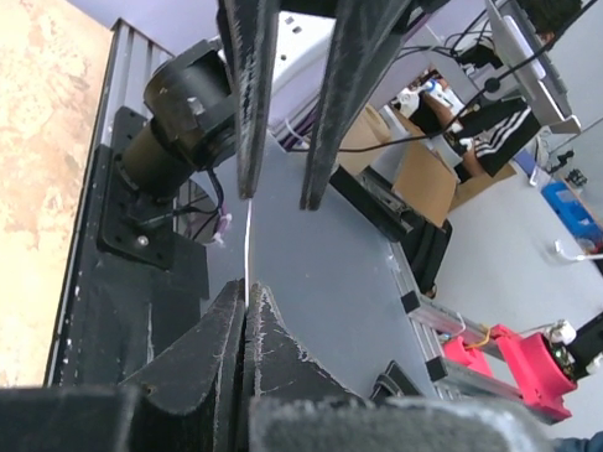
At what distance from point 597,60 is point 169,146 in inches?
110.75

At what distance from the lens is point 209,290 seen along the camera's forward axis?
44.9cm

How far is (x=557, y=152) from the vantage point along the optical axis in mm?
2837

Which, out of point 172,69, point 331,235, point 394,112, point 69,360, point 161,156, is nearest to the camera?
point 69,360

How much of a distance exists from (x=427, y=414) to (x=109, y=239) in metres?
0.391

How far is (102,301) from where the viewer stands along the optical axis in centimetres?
35.6

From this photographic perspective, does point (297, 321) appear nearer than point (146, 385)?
No

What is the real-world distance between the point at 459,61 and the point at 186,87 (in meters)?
0.518

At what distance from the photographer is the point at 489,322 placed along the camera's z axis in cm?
253.7

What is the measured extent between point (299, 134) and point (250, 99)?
2.182 feet

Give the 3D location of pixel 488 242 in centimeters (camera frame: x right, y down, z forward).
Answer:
(103.1, 8.8, 272.5)

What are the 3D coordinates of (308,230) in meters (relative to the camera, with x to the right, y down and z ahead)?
(0.009, 0.007, 0.673)

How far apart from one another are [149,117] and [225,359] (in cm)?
51.4

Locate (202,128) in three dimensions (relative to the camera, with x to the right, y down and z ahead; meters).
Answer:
(-0.078, -0.077, 0.373)

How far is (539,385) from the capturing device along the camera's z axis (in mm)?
858

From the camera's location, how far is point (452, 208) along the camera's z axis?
294.7 cm

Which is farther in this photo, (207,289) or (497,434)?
(207,289)

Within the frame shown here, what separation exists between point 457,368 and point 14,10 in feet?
2.364

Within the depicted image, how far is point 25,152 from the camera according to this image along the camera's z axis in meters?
0.388

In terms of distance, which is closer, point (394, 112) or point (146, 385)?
point (146, 385)

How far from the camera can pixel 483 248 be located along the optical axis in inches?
107.51

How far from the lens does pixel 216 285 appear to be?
462 mm

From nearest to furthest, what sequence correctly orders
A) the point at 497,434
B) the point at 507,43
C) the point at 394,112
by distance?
the point at 497,434 < the point at 507,43 < the point at 394,112
